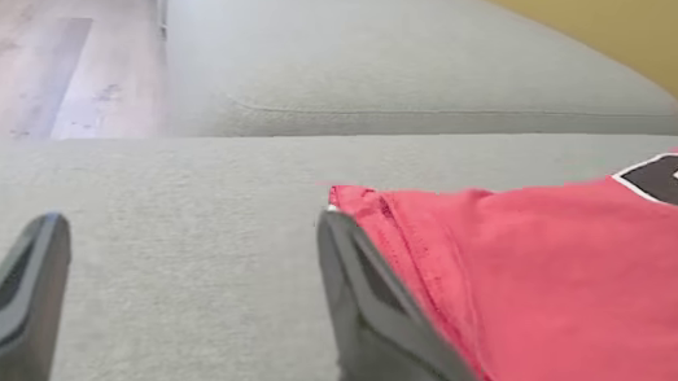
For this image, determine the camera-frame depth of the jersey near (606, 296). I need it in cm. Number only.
26
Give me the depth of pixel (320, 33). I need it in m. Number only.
0.79
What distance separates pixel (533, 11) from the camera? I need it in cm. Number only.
115
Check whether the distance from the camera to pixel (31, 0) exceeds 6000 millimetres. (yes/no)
no
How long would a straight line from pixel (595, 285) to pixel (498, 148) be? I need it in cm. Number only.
22
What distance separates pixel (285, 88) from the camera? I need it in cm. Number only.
66
